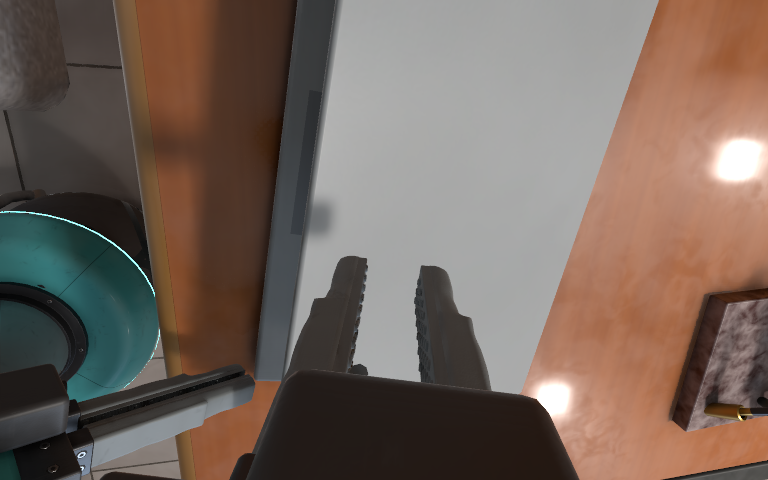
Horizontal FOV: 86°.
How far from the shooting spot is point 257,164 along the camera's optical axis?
0.952ft

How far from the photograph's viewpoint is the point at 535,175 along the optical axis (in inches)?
11.30

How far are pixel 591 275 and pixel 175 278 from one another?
0.359 metres

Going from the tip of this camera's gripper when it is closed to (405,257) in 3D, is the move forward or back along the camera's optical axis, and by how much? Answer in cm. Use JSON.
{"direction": "forward", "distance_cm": 8.0}

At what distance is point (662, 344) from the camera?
1.449 ft

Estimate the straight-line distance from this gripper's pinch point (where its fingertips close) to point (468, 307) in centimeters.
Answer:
14.7

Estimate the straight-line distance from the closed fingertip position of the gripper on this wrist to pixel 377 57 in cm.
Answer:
10.5

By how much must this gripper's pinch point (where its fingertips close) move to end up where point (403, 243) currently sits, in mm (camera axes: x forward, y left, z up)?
(76, -8, 14)

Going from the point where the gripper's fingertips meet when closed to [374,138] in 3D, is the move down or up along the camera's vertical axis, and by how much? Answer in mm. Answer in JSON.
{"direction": "up", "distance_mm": 67}

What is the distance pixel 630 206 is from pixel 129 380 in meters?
0.811

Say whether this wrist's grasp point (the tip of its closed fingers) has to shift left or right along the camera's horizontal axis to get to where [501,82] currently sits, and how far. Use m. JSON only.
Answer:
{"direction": "right", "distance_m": 0.065}

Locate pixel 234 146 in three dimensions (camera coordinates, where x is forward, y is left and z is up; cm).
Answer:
(28.3, 10.2, 6.4)

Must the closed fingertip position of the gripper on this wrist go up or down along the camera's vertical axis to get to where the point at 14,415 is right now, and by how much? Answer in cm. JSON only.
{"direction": "down", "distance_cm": 6.0}

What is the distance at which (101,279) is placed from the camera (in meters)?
0.633

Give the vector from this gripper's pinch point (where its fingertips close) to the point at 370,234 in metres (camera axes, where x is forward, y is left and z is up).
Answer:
(0.060, 0.011, 0.019)

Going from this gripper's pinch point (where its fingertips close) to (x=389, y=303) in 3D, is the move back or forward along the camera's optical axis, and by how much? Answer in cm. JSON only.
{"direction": "forward", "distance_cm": 8.7}

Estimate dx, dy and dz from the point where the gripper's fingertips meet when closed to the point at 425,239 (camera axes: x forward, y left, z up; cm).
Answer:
(8.4, -2.2, 1.6)

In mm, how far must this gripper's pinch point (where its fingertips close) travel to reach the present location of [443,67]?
119

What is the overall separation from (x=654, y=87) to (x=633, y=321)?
22.6 cm

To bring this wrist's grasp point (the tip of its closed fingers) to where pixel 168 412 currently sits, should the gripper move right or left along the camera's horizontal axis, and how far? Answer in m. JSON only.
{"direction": "left", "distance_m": 0.130}
